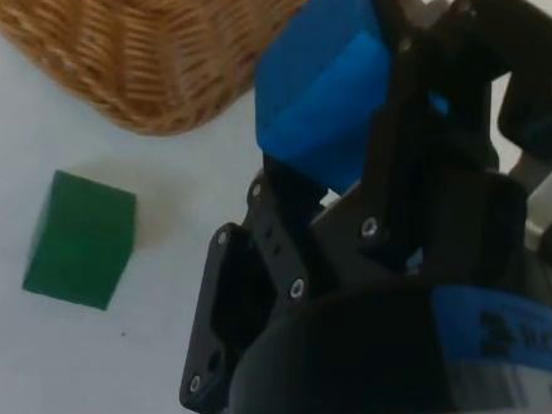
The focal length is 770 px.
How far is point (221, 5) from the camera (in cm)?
36.1
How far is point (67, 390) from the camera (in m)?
0.546
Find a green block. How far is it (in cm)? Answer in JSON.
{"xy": [85, 234], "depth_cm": 40.8}
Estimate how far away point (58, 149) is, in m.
0.431
